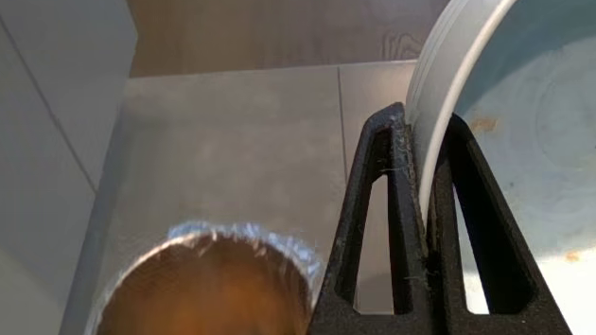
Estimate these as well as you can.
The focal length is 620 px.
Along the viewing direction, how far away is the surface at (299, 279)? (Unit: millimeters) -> Approximately 559 mm.
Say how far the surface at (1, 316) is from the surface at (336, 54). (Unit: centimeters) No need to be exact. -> About 76 cm.
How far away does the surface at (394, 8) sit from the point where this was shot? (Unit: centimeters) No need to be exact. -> 129 cm, roughly.
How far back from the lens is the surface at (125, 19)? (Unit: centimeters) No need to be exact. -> Depth: 106 cm.
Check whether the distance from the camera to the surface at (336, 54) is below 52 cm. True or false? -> false
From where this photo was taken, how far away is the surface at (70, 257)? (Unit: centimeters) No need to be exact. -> 80 cm, roughly.
